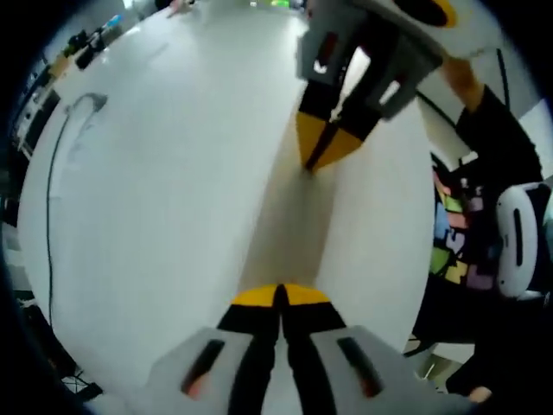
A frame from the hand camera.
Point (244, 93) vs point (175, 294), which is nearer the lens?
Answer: Point (175, 294)
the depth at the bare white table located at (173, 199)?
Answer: Approx. 15.1 centimetres
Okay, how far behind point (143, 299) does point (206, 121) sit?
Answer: Approx. 5.5 centimetres
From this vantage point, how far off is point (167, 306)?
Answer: Approx. 12.5 centimetres
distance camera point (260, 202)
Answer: Approx. 16.2 centimetres
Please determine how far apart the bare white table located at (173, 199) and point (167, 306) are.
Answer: Approx. 10.5 centimetres
